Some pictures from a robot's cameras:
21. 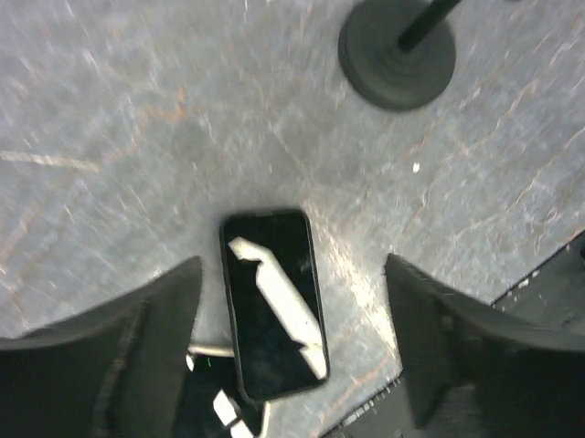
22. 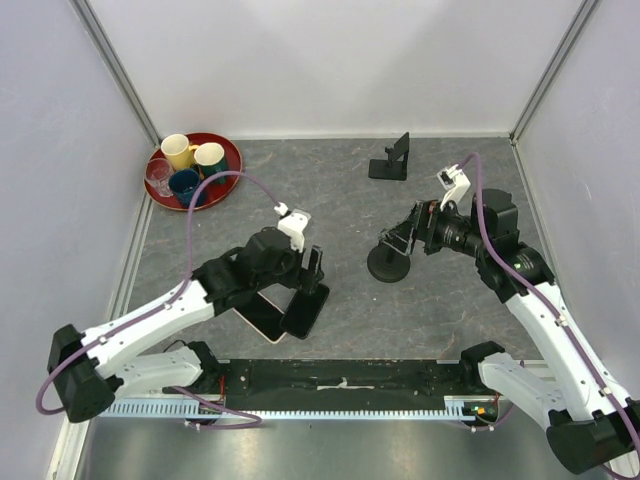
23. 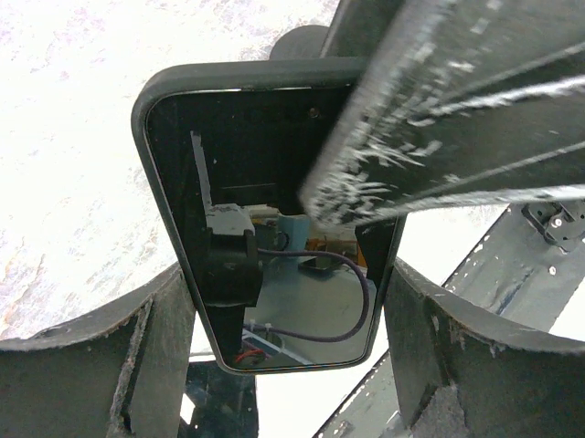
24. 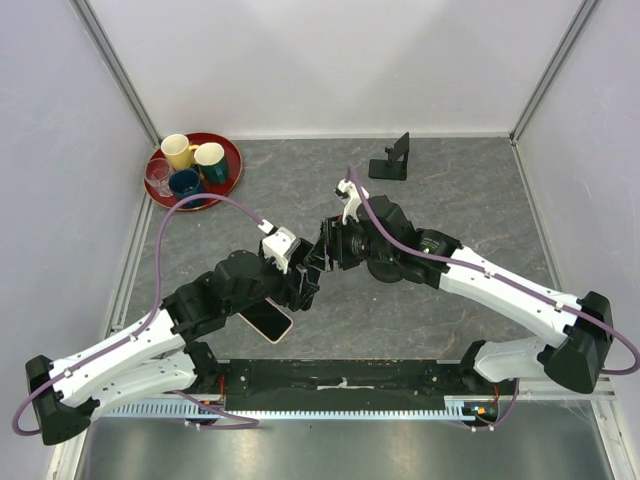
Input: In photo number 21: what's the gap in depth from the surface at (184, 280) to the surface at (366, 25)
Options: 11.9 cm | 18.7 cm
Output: 18.7 cm
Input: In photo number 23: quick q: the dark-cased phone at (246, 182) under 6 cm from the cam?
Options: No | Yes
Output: No
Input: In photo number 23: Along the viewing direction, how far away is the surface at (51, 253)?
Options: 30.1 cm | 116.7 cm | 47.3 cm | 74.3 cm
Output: 30.1 cm
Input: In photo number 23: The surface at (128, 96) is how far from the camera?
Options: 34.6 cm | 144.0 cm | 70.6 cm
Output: 34.6 cm
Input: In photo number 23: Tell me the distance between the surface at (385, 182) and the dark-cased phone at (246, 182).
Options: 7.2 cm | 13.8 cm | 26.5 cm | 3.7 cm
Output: 3.7 cm
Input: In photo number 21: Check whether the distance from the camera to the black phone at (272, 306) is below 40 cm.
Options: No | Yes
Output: Yes
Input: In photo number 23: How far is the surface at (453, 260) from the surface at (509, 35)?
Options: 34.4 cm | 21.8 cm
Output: 34.4 cm
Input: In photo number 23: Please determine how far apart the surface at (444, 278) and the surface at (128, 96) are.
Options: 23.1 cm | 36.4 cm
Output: 36.4 cm
